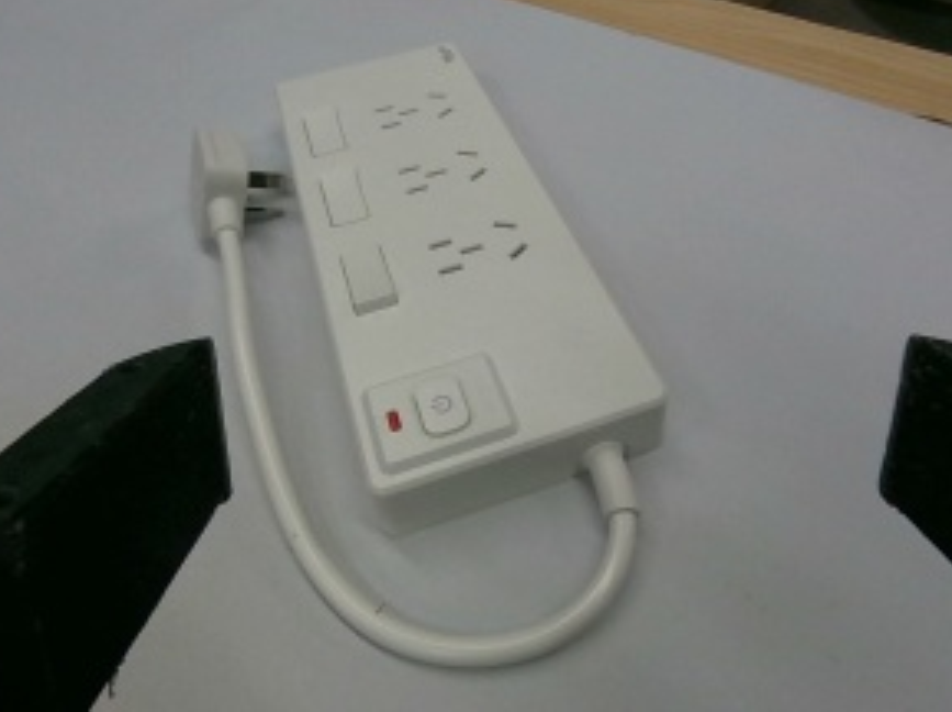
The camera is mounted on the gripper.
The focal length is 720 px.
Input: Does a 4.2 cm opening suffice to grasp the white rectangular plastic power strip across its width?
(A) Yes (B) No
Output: B
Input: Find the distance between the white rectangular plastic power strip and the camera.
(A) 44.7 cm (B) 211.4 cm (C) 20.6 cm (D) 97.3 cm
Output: C
